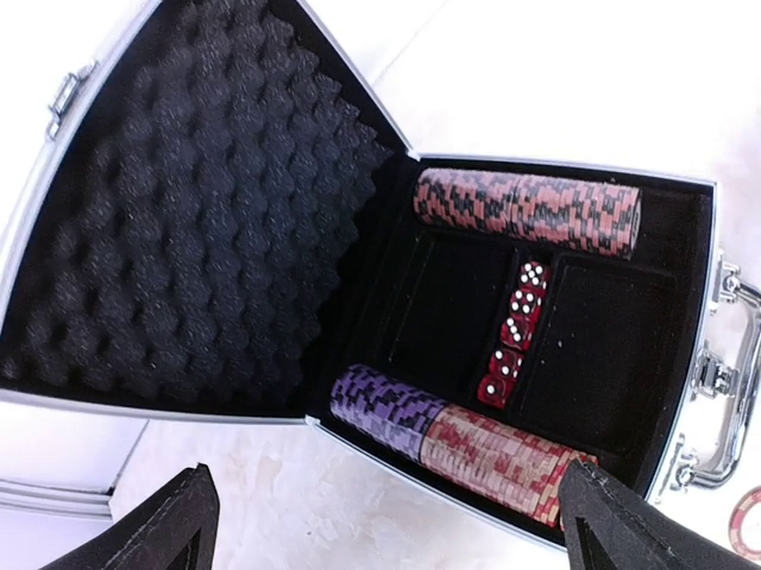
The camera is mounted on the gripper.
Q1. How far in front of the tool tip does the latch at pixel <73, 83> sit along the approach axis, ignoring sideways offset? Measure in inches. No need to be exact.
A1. 2 in.

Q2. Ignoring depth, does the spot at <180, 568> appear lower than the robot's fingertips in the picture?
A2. Yes.

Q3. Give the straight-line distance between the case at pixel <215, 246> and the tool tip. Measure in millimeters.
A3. The gap is 141 mm.

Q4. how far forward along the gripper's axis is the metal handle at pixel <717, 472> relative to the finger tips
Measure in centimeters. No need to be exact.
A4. 3 cm.

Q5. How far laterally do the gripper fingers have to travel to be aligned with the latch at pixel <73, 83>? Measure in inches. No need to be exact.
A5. Estimate: 4 in left.

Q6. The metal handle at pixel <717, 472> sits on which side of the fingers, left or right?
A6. Easy: right.

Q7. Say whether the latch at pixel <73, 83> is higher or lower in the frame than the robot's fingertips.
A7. The latch at pixel <73, 83> is higher in the frame.

